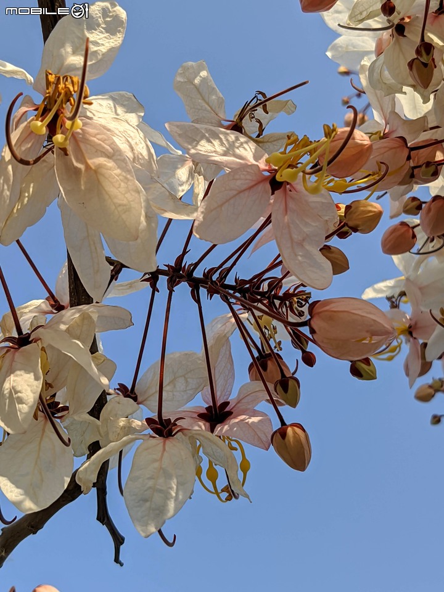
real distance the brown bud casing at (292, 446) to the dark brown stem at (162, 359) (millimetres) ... 41
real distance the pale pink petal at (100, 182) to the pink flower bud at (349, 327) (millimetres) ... 70
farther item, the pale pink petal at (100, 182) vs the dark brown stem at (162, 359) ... dark brown stem
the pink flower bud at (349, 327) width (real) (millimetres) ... 15
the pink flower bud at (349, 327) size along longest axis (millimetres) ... 21
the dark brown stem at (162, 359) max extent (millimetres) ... 36
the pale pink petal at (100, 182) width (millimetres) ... 16
